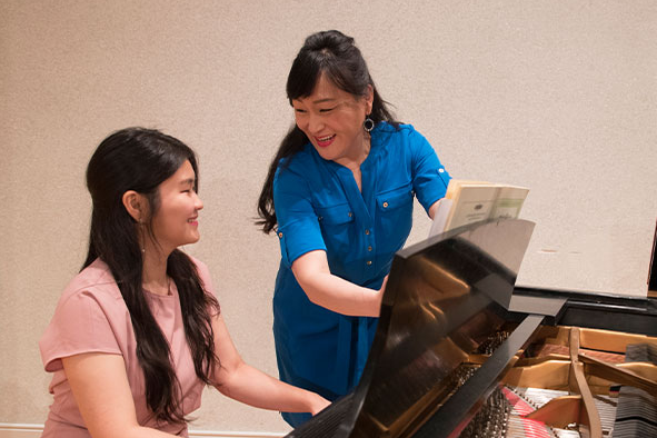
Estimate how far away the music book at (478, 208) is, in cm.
128.0
